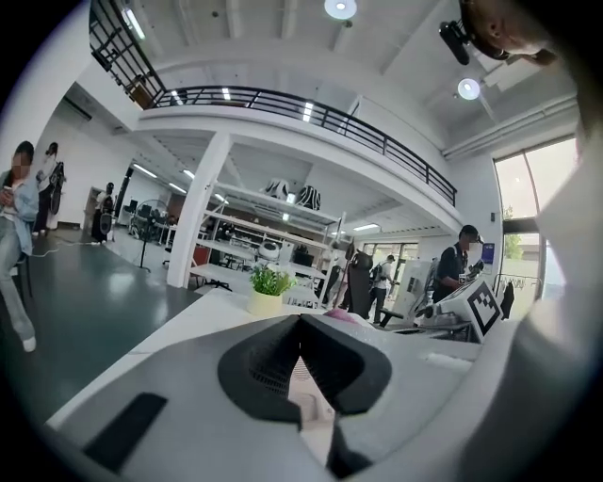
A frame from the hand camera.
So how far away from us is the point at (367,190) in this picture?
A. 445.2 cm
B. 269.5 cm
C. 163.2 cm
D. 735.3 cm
B. 269.5 cm
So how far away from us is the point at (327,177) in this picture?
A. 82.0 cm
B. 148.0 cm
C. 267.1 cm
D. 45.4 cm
C. 267.1 cm
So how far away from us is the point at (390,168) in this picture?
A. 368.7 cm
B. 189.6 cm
B. 189.6 cm
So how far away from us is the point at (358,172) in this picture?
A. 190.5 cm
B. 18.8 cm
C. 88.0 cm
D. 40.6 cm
A. 190.5 cm
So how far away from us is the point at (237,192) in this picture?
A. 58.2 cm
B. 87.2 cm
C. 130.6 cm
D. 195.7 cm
D. 195.7 cm
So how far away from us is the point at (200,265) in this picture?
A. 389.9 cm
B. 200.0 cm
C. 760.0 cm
B. 200.0 cm
